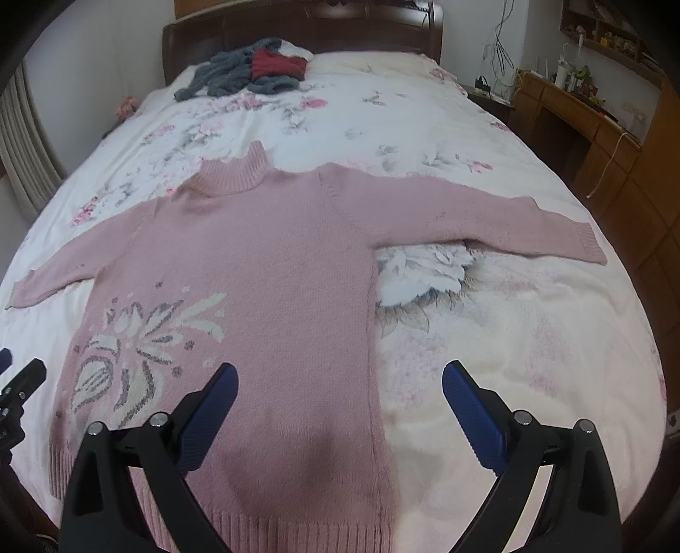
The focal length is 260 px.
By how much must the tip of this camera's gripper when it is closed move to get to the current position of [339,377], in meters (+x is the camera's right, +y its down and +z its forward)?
(-0.002, 0.040, 0.091)

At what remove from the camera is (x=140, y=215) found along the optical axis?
14.74 inches

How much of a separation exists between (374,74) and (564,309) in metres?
1.154

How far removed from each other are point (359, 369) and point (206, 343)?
0.517 ft

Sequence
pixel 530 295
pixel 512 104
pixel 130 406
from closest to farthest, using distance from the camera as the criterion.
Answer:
pixel 130 406
pixel 530 295
pixel 512 104

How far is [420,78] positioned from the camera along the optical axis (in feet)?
2.895

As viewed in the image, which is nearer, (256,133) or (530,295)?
(530,295)

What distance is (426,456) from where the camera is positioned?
17.9cm

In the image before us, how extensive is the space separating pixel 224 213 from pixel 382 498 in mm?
419

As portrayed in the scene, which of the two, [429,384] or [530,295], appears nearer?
[429,384]

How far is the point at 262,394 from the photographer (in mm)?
212

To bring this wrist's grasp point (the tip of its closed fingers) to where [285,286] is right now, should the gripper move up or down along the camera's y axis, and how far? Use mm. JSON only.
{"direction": "up", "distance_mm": 39}

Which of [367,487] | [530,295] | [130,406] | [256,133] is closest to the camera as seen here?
[367,487]

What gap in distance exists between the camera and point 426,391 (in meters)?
0.212

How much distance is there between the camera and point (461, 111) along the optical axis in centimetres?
65.8

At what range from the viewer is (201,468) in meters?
0.166

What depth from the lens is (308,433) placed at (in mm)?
193

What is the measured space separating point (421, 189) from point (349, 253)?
17.8 cm

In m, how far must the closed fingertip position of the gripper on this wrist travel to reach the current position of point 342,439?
0.106

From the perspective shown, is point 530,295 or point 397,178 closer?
point 530,295

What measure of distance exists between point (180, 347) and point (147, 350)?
49 millimetres

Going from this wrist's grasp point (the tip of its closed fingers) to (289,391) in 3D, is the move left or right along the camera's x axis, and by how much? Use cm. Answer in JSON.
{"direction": "left", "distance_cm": 4.6}

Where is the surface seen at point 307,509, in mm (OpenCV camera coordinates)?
(-28, 179, 155)

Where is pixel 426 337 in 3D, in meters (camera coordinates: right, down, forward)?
(0.082, 0.046, 0.241)

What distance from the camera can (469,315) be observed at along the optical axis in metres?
0.250

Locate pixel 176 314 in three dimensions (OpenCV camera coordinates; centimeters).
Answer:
(-19.4, 3.0, 26.4)

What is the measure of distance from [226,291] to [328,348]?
0.457 ft
